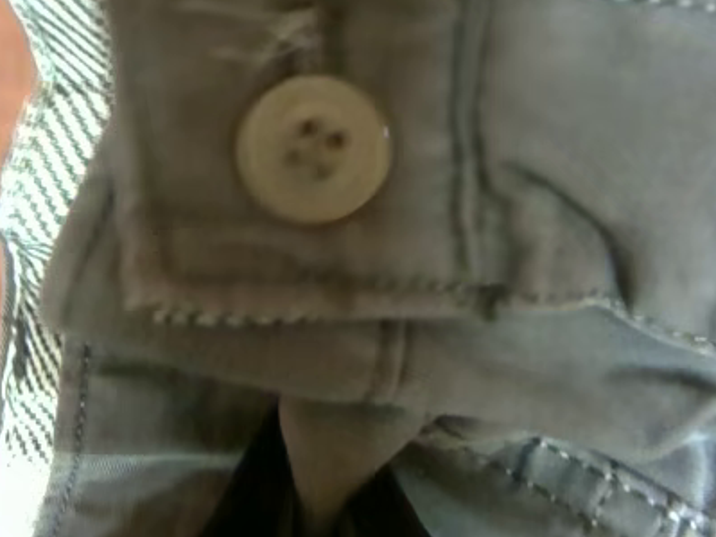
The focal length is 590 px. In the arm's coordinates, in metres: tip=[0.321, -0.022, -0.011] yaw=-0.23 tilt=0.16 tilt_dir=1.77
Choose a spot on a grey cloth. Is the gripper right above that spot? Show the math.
Grey cloth: pixel (598, 286)
Spot straight below the gripper: (317, 413)
Offset right in the image: about 0.045 m
Offset up in the image: about 0.025 m
Image right, in the arm's axes = (cos(yaw), sin(yaw)) = (cos(-0.23), sin(-0.23)) = (0.974, -0.228)
Image up, in the arm's axes = (-sin(yaw), cos(yaw)) = (0.228, 0.974)
Move = offset right * image right + offset up * image up = 0.045 * (0.974, -0.228) + 0.025 * (0.228, 0.974) = (0.050, 0.014) m
New position = tip + move = (0.321, -0.022) + (0.050, 0.014) = (0.371, -0.008) m
Distance to move = sqrt(0.050^2 + 0.014^2) = 0.052 m
Lined up (within 0.02 m)? 0.052 >= 0.02, so no
